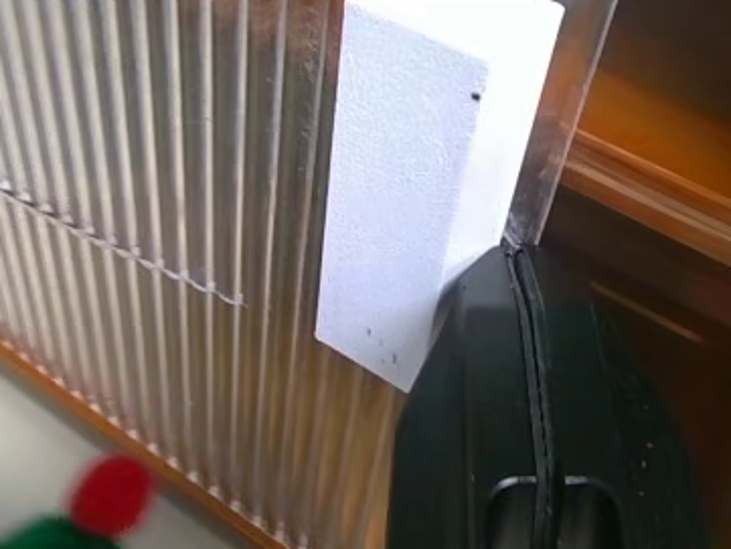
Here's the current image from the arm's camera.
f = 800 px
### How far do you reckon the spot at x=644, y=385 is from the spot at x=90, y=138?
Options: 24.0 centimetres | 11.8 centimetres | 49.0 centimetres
11.8 centimetres

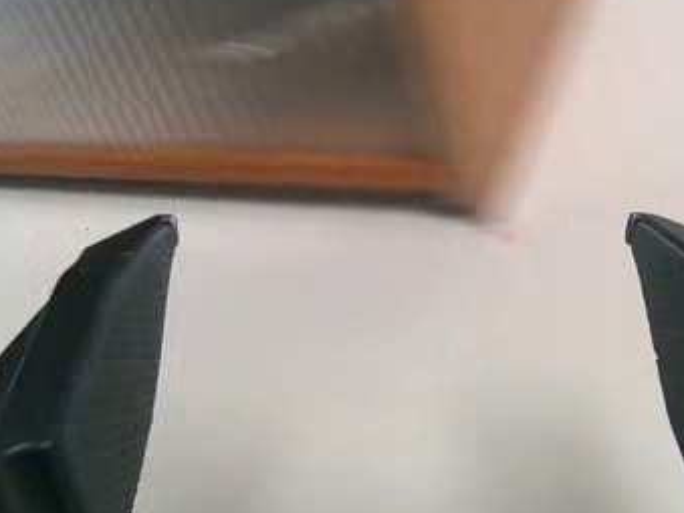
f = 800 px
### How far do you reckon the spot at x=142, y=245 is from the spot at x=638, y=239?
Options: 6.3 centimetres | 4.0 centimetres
6.3 centimetres

